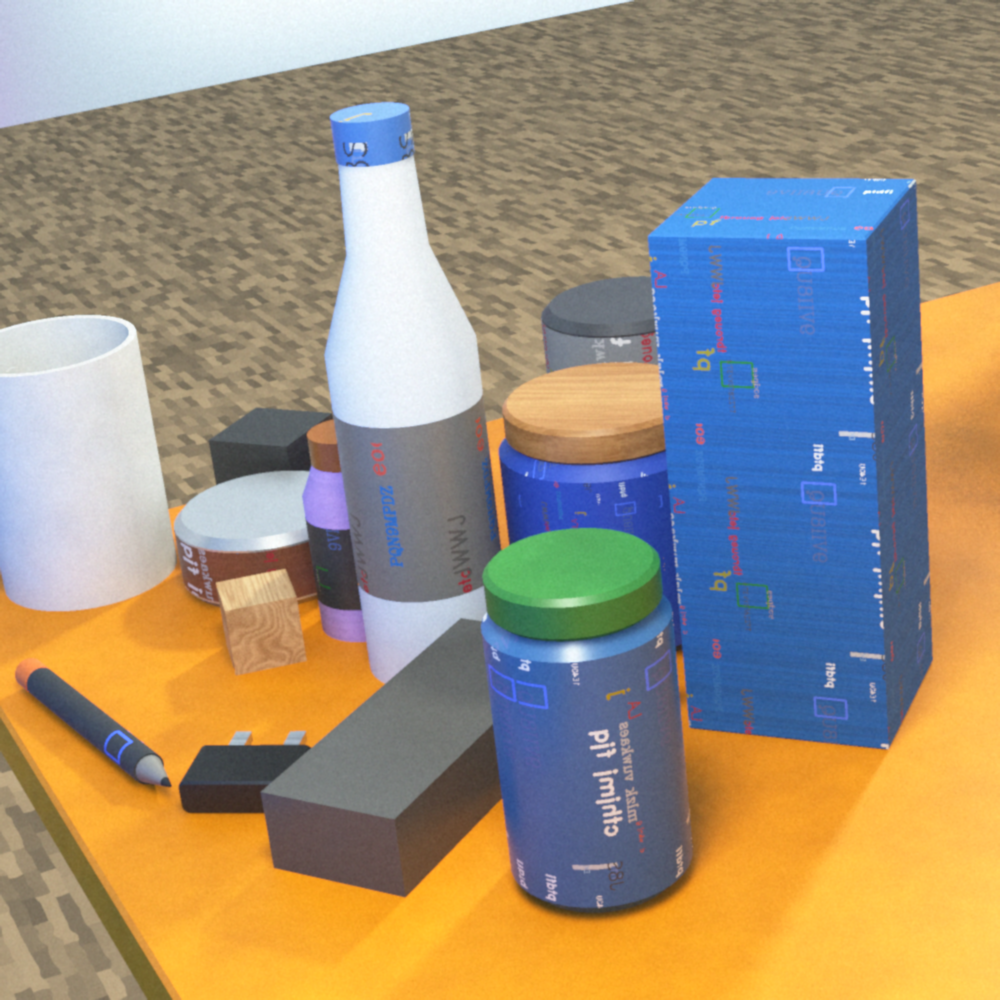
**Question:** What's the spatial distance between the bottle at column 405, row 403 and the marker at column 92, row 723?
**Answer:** 18.0 cm.

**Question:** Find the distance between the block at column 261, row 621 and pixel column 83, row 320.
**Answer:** 19.8 cm.

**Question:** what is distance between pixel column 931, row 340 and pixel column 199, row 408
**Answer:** 223.0 cm.

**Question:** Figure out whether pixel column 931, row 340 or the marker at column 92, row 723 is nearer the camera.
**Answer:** The marker at column 92, row 723.

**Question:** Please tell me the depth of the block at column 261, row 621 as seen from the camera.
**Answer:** 91.9 cm.

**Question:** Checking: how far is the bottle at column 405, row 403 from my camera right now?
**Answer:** 84.5 cm.

